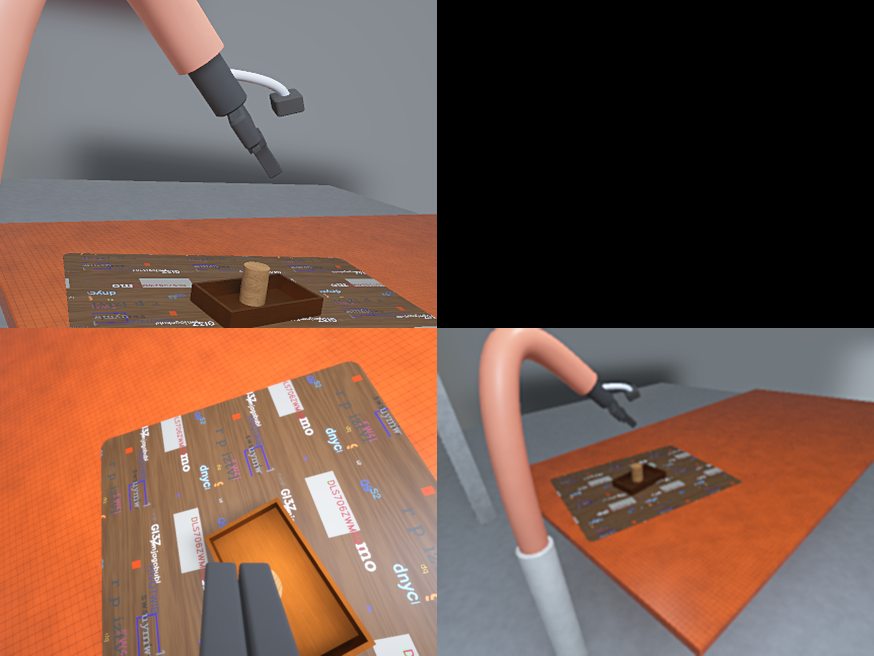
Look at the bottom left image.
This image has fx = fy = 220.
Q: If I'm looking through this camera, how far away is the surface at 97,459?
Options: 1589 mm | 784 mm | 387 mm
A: 387 mm
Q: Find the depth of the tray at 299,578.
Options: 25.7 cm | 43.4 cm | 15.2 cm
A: 25.7 cm
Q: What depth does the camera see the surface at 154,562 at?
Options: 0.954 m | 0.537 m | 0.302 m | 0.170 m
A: 0.302 m
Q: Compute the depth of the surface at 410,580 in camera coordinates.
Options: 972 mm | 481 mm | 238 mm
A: 238 mm
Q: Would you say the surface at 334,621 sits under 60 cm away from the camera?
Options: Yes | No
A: Yes
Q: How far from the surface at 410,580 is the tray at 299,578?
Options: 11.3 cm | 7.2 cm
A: 11.3 cm
